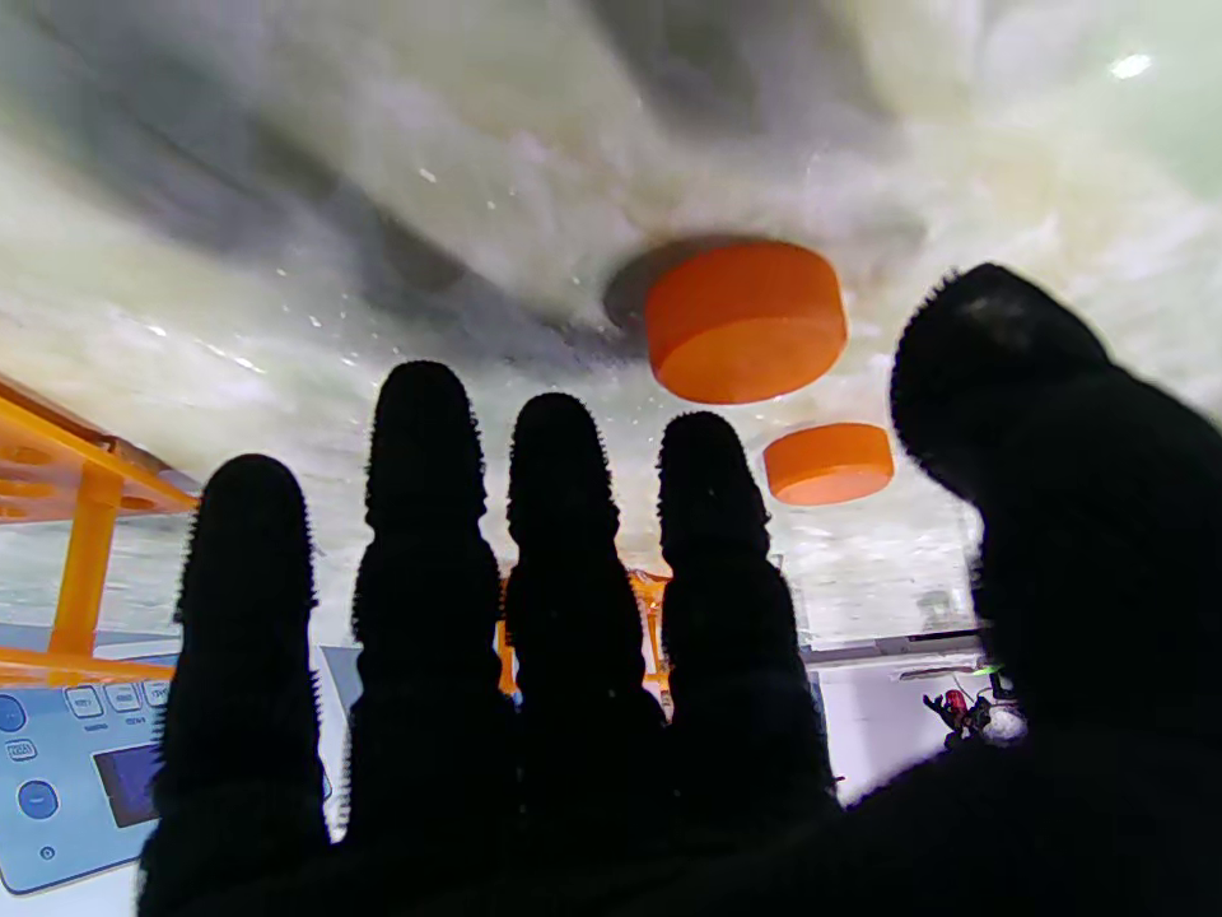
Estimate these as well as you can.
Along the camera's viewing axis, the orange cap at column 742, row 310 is 10.7 centimeters out.
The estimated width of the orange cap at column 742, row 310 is 3.1 centimeters.
